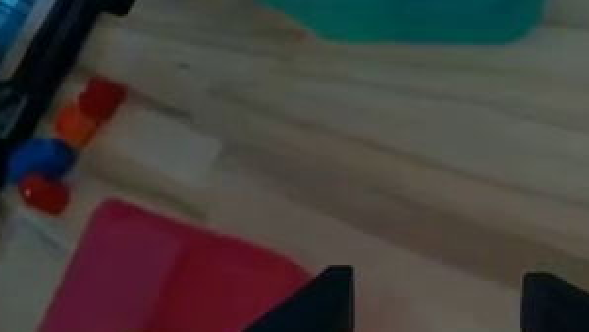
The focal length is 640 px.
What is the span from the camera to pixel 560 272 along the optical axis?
28.3cm

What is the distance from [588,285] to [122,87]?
47.7 cm

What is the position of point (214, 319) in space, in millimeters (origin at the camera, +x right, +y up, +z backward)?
(-50, -99, -419)

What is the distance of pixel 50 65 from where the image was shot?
0.718 meters

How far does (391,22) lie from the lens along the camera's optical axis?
0.380 meters

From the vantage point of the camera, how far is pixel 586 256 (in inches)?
10.94

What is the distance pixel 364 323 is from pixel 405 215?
0.209 ft

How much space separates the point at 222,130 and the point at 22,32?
43.7cm

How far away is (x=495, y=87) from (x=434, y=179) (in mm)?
62

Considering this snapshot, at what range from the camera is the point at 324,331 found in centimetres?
7.9

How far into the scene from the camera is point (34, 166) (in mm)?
616

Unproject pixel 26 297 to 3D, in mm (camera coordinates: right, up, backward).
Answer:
(-229, -115, -587)

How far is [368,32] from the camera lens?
41.3 cm

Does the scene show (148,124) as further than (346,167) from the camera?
Yes

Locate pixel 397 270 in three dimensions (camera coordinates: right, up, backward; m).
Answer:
(0.057, -0.057, -0.344)

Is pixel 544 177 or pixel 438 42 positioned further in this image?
pixel 438 42

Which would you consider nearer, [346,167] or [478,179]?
[478,179]

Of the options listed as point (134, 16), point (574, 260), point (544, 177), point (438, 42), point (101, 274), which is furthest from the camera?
point (134, 16)

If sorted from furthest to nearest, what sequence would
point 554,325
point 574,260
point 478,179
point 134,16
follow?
point 134,16 → point 478,179 → point 574,260 → point 554,325

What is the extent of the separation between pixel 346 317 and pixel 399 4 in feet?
0.956

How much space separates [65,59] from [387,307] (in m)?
0.520

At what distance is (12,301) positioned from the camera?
60.1 centimetres

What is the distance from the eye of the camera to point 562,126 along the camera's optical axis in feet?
1.022
